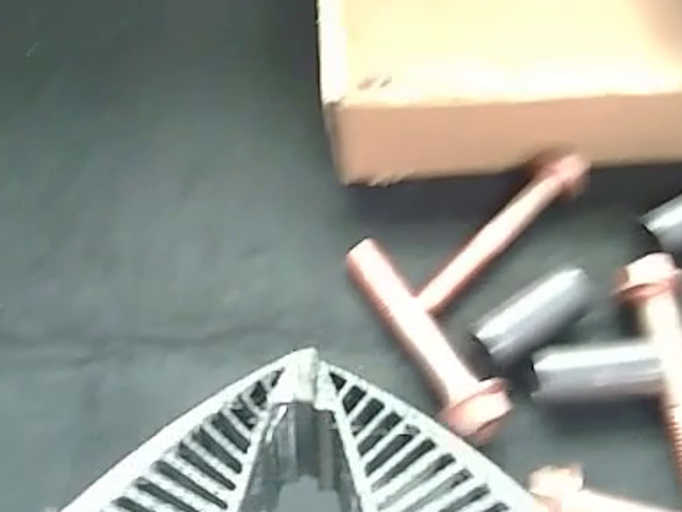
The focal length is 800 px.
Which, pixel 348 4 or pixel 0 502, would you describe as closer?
pixel 0 502

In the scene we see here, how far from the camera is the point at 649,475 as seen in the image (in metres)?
0.213

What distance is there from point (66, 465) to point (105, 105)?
0.139 m

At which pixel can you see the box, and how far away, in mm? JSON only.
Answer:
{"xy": [560, 120], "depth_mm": 250}

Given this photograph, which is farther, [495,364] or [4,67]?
[4,67]

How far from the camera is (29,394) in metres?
0.238

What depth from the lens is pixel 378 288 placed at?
24.2cm

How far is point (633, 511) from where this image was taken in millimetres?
202

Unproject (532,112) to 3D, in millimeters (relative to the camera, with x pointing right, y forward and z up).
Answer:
(60, 247, 45)

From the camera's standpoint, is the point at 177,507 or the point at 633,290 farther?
the point at 633,290

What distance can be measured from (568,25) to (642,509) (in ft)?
0.624

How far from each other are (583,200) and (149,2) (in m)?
0.196

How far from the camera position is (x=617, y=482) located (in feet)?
0.696

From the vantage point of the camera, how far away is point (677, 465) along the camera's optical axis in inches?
8.40

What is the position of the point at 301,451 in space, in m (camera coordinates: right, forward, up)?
(-0.006, 0.122, -0.030)

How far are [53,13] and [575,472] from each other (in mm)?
270

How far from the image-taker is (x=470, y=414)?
212 mm

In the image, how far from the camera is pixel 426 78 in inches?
11.79
